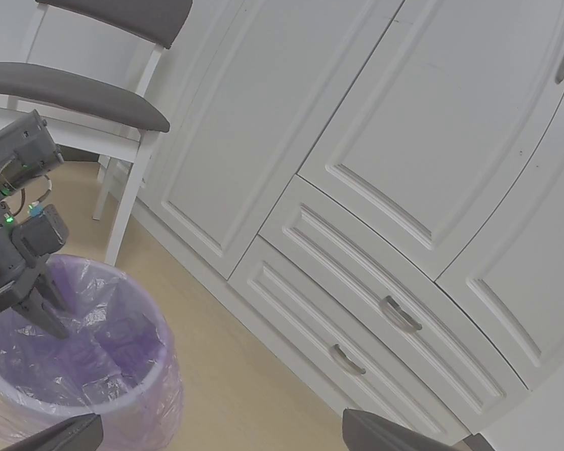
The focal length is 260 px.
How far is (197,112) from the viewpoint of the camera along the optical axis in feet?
2.48

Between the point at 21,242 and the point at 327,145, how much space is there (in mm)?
605

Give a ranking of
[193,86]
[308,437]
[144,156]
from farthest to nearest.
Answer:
[193,86] → [308,437] → [144,156]

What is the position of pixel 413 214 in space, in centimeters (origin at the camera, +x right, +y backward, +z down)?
(28.6, -56.9, -3.1)

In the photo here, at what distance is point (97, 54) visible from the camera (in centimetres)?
86.4

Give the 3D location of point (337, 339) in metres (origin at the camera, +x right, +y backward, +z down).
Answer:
(0.152, -0.639, 0.284)

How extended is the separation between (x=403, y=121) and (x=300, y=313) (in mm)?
513

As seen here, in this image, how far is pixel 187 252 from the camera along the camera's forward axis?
0.82 m

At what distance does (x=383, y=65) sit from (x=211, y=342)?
2.574 feet

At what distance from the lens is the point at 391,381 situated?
23.14 inches

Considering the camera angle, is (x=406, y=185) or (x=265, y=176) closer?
(x=406, y=185)

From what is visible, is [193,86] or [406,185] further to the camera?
[193,86]

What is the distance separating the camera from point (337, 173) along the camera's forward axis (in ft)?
2.05

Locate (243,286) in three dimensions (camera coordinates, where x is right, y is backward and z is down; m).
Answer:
(-0.108, -0.738, 0.173)

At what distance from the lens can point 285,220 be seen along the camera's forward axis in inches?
26.53

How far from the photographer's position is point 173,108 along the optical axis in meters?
0.79

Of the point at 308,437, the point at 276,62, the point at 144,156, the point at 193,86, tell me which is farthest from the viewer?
the point at 193,86

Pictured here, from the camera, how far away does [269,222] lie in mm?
693

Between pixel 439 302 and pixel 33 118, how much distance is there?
72.2cm

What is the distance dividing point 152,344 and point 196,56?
831mm

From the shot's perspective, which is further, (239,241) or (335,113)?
(239,241)

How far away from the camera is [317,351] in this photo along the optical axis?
26.05 inches

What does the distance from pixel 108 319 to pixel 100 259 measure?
43.3 centimetres
